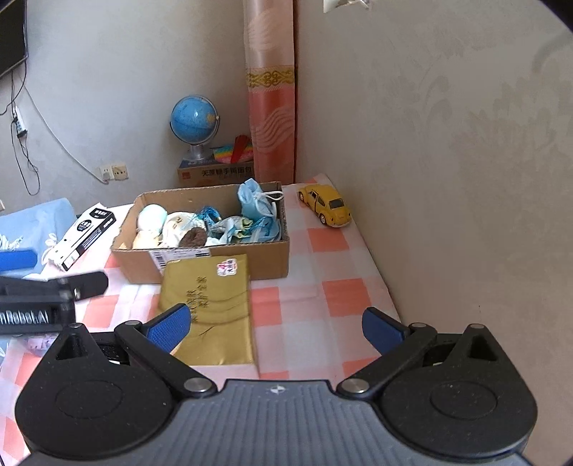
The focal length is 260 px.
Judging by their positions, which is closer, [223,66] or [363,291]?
[363,291]

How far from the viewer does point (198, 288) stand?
25.7 centimetres

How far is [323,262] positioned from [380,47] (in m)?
0.303

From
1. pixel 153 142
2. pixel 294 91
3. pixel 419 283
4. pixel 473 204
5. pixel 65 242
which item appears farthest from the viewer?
pixel 153 142

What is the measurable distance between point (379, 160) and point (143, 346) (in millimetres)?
340

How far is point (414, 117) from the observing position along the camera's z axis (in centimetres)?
22.6

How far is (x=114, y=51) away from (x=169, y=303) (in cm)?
128.0

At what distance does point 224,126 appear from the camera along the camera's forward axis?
3.836 feet

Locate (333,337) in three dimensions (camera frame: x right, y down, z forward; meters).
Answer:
(0.062, 0.100, 0.277)

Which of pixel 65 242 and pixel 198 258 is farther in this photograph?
pixel 65 242

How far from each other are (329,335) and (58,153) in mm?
1614

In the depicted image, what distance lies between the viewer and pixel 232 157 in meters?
1.072

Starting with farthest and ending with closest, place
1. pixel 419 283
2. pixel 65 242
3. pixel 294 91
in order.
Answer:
pixel 294 91 → pixel 65 242 → pixel 419 283

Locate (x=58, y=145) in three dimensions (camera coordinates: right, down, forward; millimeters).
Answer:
(-1206, -551, 1018)

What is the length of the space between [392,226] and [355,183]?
0.131 meters

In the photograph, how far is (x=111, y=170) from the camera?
3.946ft

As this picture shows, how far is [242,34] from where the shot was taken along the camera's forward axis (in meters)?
0.885

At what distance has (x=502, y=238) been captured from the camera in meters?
0.139

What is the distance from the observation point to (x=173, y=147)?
3.918ft

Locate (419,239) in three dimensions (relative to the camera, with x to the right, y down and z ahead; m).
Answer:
(0.149, -0.006, 0.252)

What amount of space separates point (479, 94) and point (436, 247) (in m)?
0.147

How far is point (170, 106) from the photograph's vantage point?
3.475ft

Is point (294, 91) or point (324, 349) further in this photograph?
point (294, 91)
